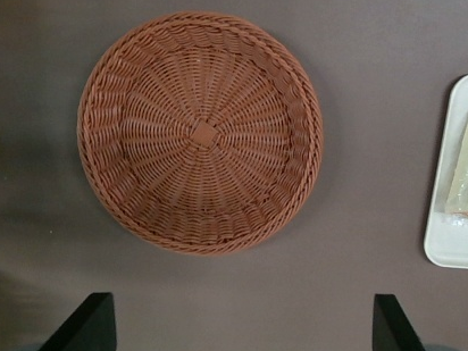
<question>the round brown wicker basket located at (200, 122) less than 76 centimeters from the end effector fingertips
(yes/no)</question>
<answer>Yes.</answer>
